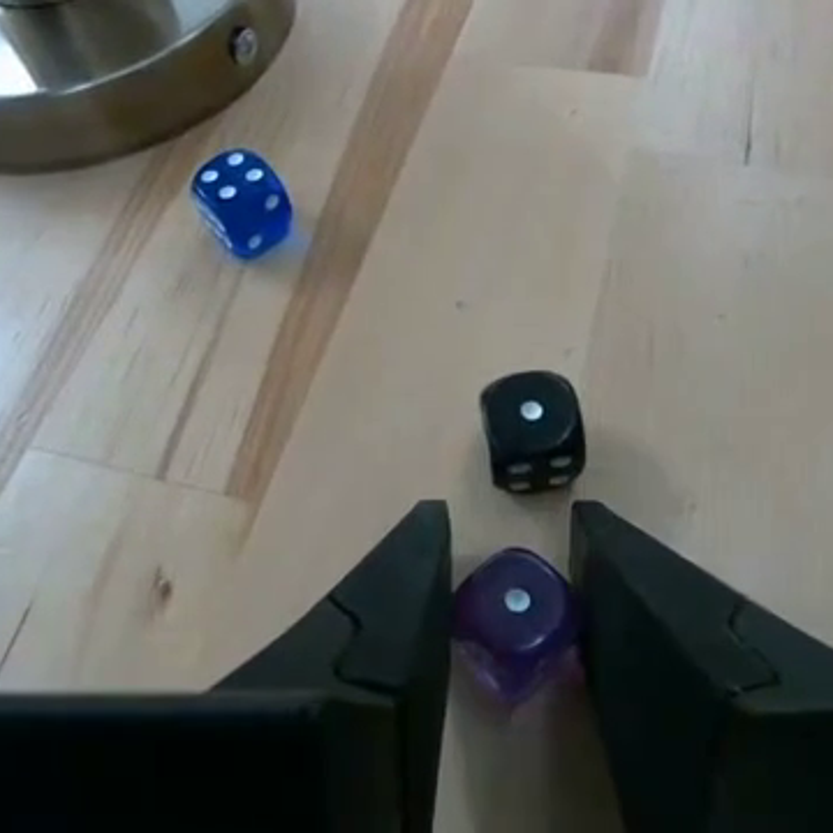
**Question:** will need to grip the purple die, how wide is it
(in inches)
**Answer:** I'd say 0.6 inches.

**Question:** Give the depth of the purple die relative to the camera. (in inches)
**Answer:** Looks like 3.7 inches.

